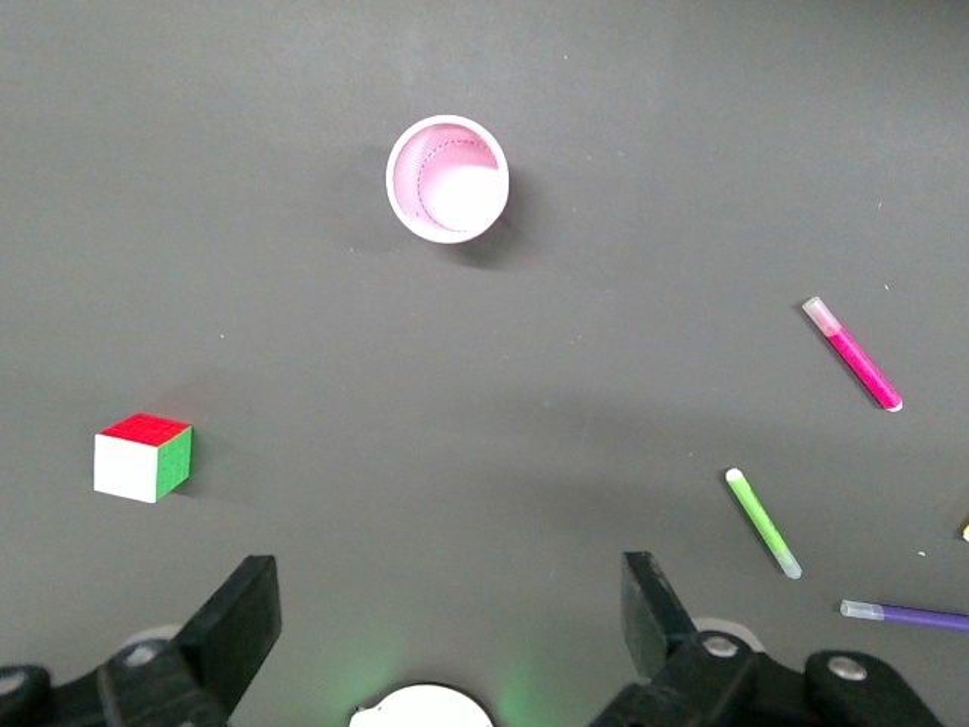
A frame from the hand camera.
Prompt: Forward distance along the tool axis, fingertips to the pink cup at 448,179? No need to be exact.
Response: 372 mm

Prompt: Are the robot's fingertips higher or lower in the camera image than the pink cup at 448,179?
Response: lower

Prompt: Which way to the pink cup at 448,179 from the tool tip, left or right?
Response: left

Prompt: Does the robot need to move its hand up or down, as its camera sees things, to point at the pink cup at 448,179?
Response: up

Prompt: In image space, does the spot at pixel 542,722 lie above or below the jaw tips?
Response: below

